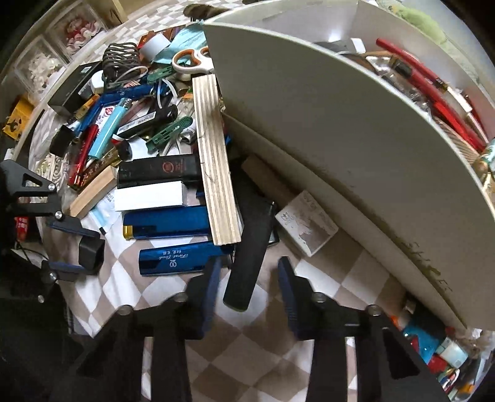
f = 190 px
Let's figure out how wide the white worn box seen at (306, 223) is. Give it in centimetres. approximately 3.9 cm
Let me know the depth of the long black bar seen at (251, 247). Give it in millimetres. approximately 128 mm
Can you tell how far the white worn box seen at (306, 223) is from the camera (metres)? approximately 0.129 m
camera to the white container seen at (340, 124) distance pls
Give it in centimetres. approximately 6.5 cm
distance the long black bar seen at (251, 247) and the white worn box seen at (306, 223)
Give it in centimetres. approximately 4.2 cm
